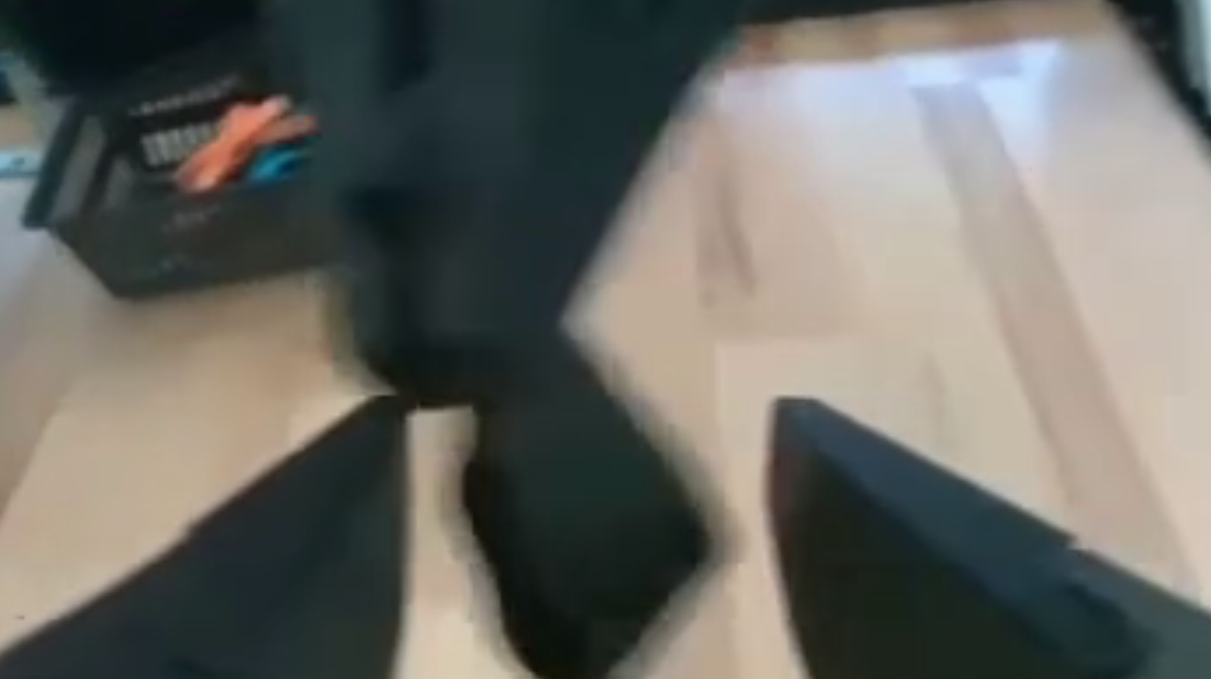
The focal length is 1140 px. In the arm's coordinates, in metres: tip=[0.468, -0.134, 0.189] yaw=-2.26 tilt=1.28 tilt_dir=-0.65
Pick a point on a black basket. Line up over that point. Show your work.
Black basket: at (159, 239)
Going straight down, the gripper lands at: (587, 450)
Error right in the picture ≈ -0.153 m
Error up in the picture ≈ 0.264 m
Picture right, in the arm's axes = (cos(yaw), sin(yaw)) = (cos(-2.26), sin(-2.26)) = (-0.636, -0.772)
Picture up, in the arm's axes = (-sin(yaw), cos(yaw)) = (0.772, -0.636)
Move = error right × picture right + error up × picture up = -0.153 × (-0.636, -0.772) + 0.264 × (0.772, -0.636) = (0.301, -0.050) m
Goal = tip + move = (0.468, -0.134) + (0.301, -0.050) = (0.769, -0.184) m
Length of the move = √(0.301² + (-0.050)²) = 0.305 m
Already lined up (within 0.02 m)? 0.305 ≥ 0.02, so no
